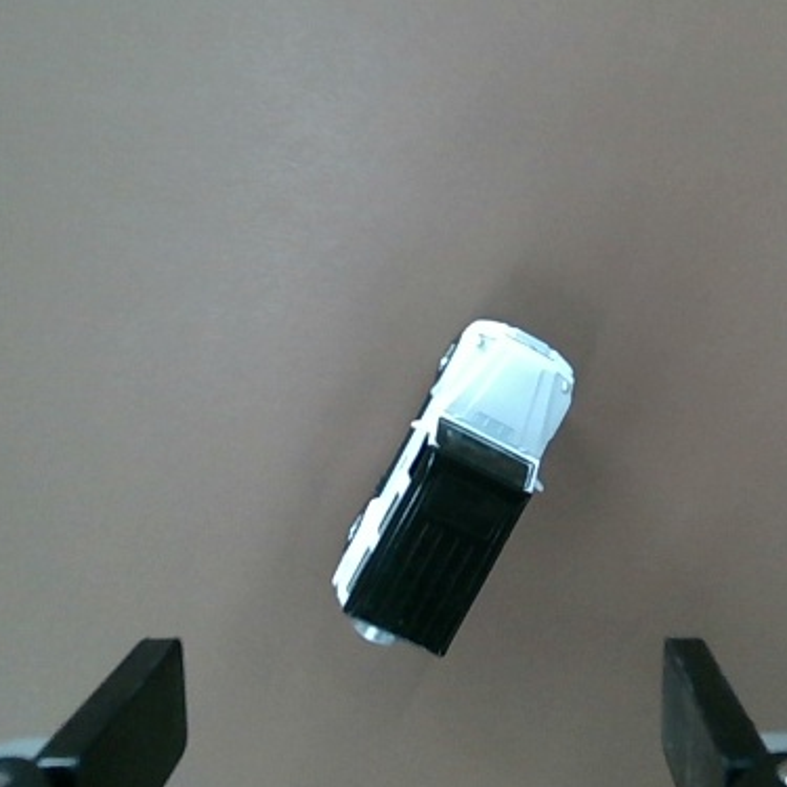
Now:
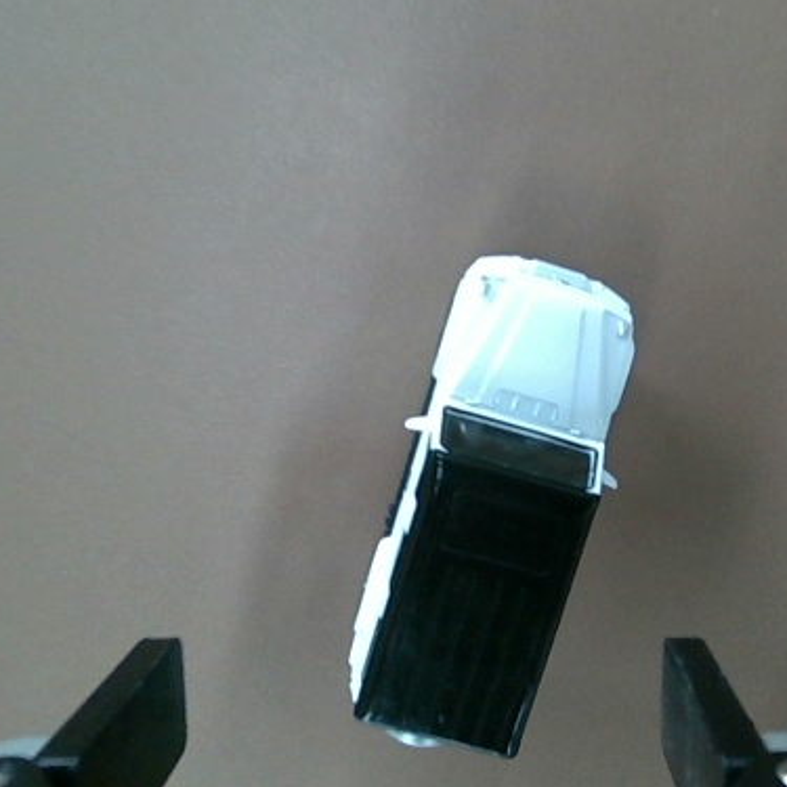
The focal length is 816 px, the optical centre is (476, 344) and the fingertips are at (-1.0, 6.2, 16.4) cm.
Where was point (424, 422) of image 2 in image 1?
[421, 424]
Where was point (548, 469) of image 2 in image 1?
[501, 470]
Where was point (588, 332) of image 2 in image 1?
[543, 385]
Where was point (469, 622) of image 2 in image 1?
[431, 560]
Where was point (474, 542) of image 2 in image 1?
[445, 509]
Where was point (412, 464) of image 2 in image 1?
[405, 450]
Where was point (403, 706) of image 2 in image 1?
[378, 609]
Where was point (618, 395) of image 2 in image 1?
[554, 429]
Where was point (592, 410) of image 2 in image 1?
[536, 437]
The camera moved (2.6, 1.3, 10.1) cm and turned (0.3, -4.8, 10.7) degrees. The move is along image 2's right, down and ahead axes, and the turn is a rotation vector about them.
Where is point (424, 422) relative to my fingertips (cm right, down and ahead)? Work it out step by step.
In image 1: (421, 424)
Lens distortion: small
With the camera's turn undone = (421, 424) rotated by (-0.3, 4.8, -10.7) degrees = (505, 431)
Shift in x = 505 − 424 = 81 px
Pixels from centre = 505 − 476 = 29 px
Depth = (focal length × move right − pixels from centre × move ahead) ÷ shift = (816 × 2.6 − 29 × 10.1) ÷ 81 = (2121.6 − 292.9) ÷ 81 = 1828.7 ÷ 81 = 22.6 cm
Right of the camera = (x − centre x) × depth ÷ focal length = (424 − 476) × 22.6 ÷ 816 = -1.4 cm
Down from the camera = (y − centre y) × depth ÷ focal length = (422 − 344) × 22.6 ÷ 816 = 2.2 cm
Offset = (right, down, depth) − fingertips = (-1.4, 2.2, 22.6) − (-1.0, 6.2, 16.4) = (-0.4, -4.0, 6.2) cm
Is that point where the fingertips would close? no
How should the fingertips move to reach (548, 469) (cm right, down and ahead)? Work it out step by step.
In image 1: (501, 470)
Lens distortion: small
With the camera's turn undone = (501, 470) rotated by (-0.3, 4.8, -10.7) degrees = (593, 462)
Shift in x = 593 − 548 = 45 px
Pixels from centre = 593 − 476 = 117 px
Depth = (focal length × move right − pixels from centre × move ahead) ÷ shift = (816 × 2.6 − 117 × 10.1) ÷ 45 = (2121.6 − 1181.7) ÷ 45 = 939.9 ÷ 45 = 20.9 cm
Right of the camera = (x − centre x) × depth ÷ focal length = (548 − 476) × 20.9 ÷ 816 = 1.8 cm
Down from the camera = (y − centre y) × depth ÷ focal length = (469 − 344) × 20.9 ÷ 816 = 3.2 cm
Offset = (right, down, depth) − fingertips = (1.8, 3.2, 20.9) − (-1.0, 6.2, 16.4) = (2.8, -3.0, 4.5) cm
Is that point where the fingertips would close? no
